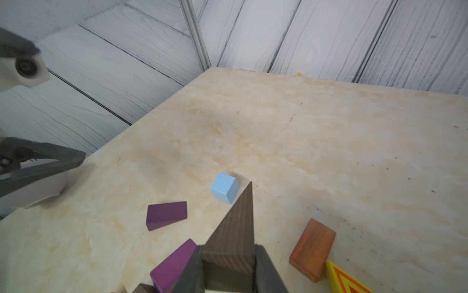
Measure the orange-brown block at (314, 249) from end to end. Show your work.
Physical size ≈ 5.7 cm
Edge pixels: (302, 273), (327, 227)
Apparent size = √((327 − 302)² + (273 − 227)²) = 52 px
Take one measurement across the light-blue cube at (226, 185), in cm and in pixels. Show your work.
Physical size ≈ 3.7 cm
Edge pixels: (219, 199), (231, 176)
Apparent size = √((231 − 219)² + (199 − 176)²) = 26 px
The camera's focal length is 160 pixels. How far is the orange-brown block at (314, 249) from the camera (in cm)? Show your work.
Depth = focal length × physical size ÷ apparent size = 160 × 5.7 ÷ 52 = 17.5 cm
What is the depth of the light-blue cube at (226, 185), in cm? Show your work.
Depth = focal length × physical size ÷ apparent size = 160 × 3.7 ÷ 26 = 22.8 cm
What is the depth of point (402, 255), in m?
0.166
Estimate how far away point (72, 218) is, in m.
0.309
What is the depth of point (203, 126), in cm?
38.9
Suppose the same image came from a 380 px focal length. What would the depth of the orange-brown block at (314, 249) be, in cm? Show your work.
Depth = focal length × physical size ÷ apparent size = 380 × 5.7 ÷ 52 = 41.7 cm
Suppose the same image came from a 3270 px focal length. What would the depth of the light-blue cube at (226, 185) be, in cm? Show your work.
Depth = focal length × physical size ÷ apparent size = 3270 × 3.7 ÷ 26 = 465.3 cm
